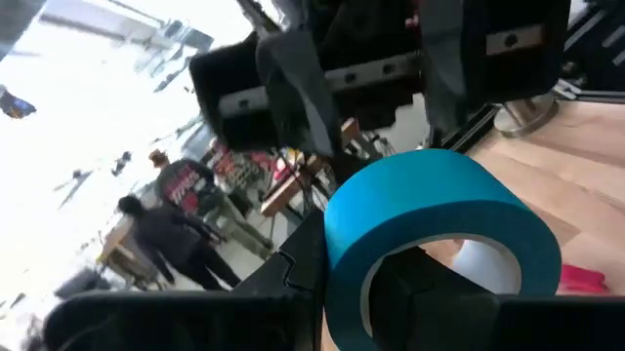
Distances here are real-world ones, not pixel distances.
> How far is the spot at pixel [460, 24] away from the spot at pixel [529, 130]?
50.8 cm
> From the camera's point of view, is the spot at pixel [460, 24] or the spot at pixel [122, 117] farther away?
the spot at pixel [122, 117]
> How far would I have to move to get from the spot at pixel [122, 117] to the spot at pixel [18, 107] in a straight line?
101.1 cm
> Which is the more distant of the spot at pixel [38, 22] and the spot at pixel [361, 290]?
the spot at pixel [38, 22]
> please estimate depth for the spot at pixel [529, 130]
53.5 cm
